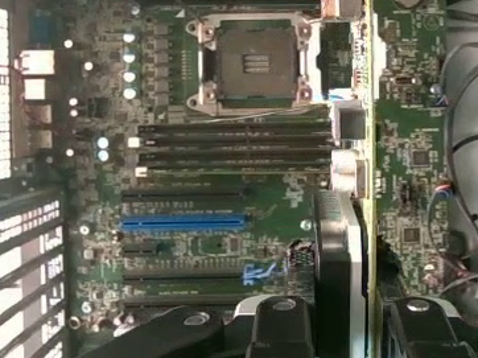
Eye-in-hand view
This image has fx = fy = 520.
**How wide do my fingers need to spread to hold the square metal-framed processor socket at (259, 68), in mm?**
88

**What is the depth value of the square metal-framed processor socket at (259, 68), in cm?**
38.7

